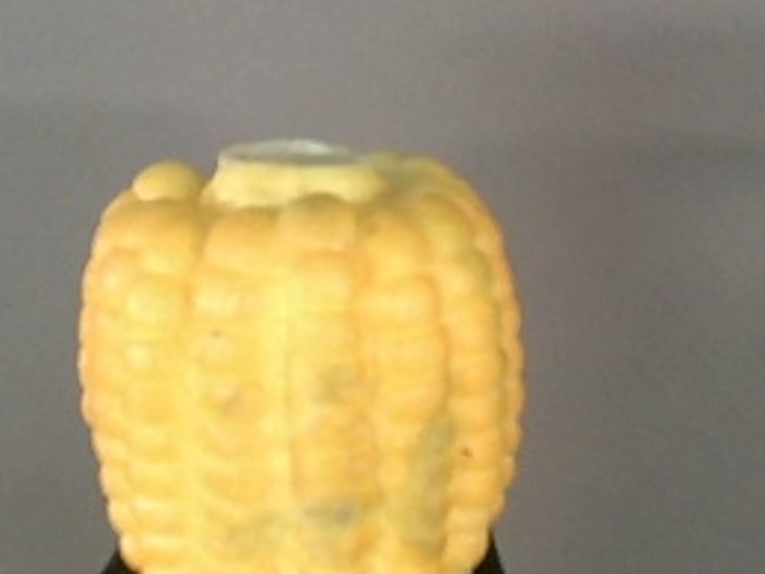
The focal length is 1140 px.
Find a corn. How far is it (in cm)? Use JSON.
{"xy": [295, 325], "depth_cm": 10.9}
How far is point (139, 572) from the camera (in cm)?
12.9
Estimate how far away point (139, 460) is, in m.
0.116
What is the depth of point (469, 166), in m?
0.245
